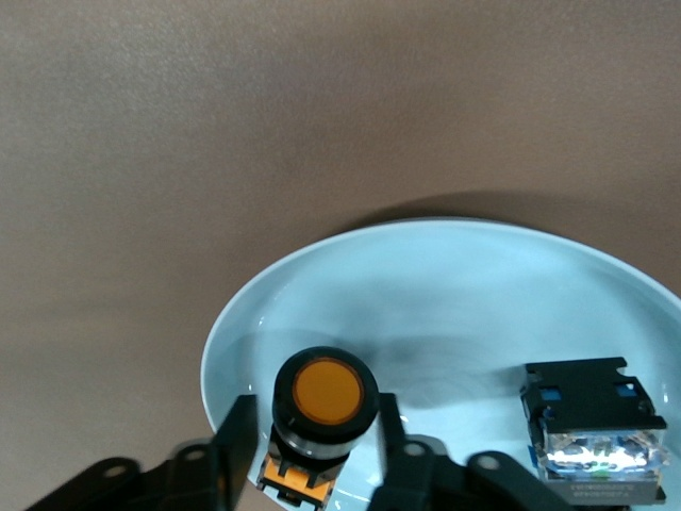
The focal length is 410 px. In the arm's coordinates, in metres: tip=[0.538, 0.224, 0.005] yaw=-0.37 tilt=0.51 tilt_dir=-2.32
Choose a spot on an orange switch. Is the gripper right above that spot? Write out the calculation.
Orange switch: at (325, 393)
Where the gripper would land: (318, 416)
Gap right in the picture: about 0.009 m
Gap up in the picture: about 0.036 m
Picture right, in the arm's axes = (cos(yaw), sin(yaw)) = (cos(-0.37), sin(-0.37)) = (0.932, -0.362)
Picture up, in the arm's axes = (-sin(yaw), cos(yaw)) = (0.362, 0.932)
Move = gap right * picture right + gap up * picture up = 0.009 * (0.932, -0.362) + 0.036 * (0.362, 0.932) = (0.021, 0.030) m
Goal = tip + move = (0.538, 0.224) + (0.021, 0.030) = (0.559, 0.254) m
Distance to move = sqrt(0.021^2 + 0.030^2) = 0.037 m
Lined up (within 0.02 m)? 0.037 >= 0.02, so no
